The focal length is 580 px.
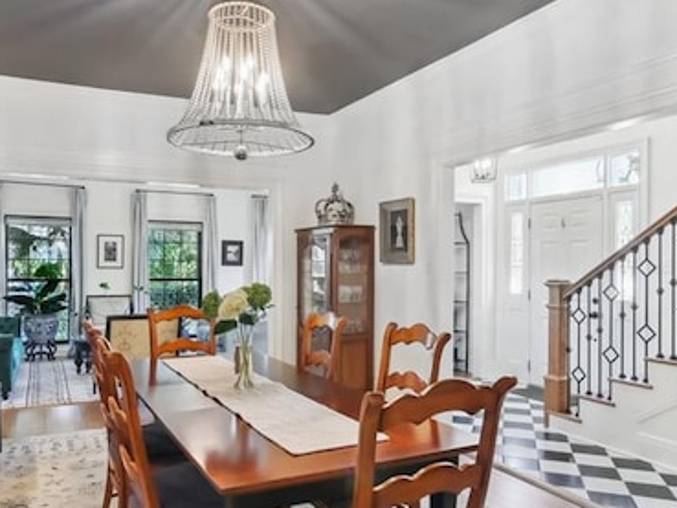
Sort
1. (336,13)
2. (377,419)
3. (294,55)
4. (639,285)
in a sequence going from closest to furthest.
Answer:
(377,419) < (336,13) < (294,55) < (639,285)

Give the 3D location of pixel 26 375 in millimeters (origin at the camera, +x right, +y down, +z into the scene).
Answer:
(-3785, 1467, 6740)

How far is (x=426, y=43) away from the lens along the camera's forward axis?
382 centimetres

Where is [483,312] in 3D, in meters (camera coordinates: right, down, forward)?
(1.66, 0.69, 6.86)

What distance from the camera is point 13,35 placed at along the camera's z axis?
3544 millimetres

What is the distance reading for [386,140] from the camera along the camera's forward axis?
190 inches

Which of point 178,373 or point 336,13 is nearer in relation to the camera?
point 178,373

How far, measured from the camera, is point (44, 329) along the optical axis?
7.59m

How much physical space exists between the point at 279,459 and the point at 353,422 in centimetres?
46

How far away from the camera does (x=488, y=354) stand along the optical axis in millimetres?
6852

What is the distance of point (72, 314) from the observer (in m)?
8.46

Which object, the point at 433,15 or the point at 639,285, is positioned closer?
the point at 433,15

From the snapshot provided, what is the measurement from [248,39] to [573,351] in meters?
4.12

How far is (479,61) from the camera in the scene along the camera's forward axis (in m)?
3.85

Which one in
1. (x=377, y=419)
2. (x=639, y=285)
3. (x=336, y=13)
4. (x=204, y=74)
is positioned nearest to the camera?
(x=377, y=419)

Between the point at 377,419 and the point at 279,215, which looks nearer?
the point at 377,419

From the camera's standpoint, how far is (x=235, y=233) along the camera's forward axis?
984 cm

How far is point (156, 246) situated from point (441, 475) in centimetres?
847

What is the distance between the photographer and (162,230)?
9.31m

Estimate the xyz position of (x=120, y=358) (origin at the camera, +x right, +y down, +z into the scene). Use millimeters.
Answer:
(-660, 315, 1696)

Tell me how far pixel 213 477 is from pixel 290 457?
257mm

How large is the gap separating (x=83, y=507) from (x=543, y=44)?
357cm

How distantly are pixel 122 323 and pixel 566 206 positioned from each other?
15.2 feet
